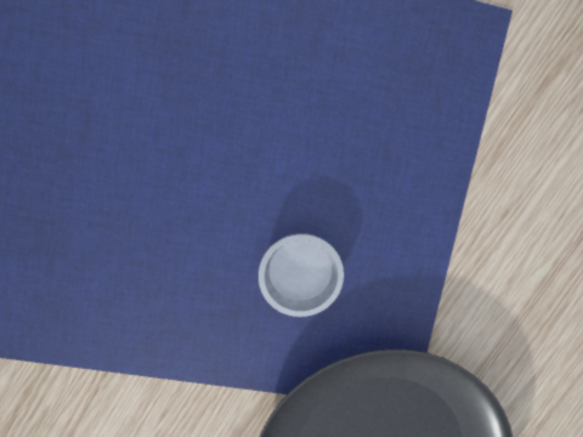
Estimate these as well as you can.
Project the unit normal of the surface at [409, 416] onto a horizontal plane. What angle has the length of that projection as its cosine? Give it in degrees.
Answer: 90°.
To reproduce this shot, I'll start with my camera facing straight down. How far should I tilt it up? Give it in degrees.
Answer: 10°.
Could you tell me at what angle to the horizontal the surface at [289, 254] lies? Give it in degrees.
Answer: 0°.
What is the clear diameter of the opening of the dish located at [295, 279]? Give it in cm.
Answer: 5 cm.
